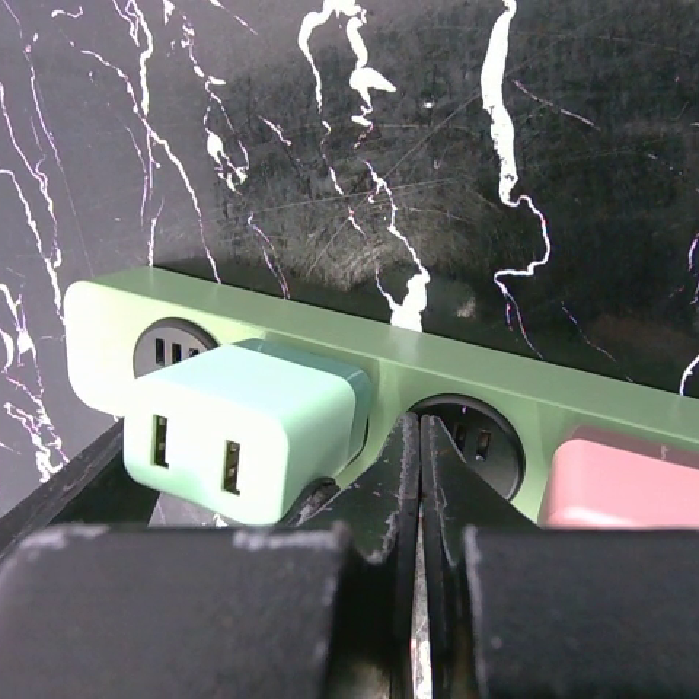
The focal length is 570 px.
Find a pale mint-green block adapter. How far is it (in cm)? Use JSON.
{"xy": [232, 428], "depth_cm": 11.3}
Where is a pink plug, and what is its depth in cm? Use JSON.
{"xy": [613, 481], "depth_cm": 11.8}
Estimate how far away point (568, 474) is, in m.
0.120
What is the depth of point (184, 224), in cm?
19.6
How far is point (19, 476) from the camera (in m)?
0.266
